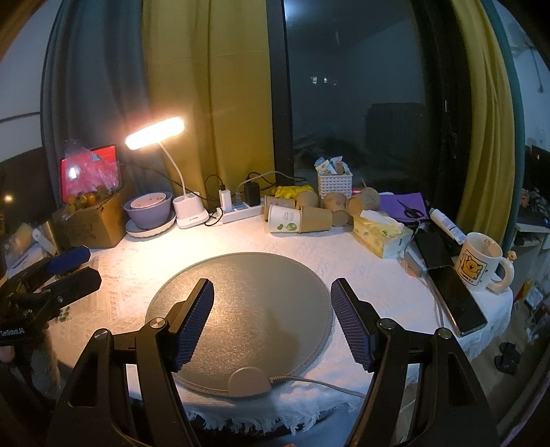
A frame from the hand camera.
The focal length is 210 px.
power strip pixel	(x=237, y=213)
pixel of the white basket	(x=334, y=184)
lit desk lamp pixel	(x=156, y=132)
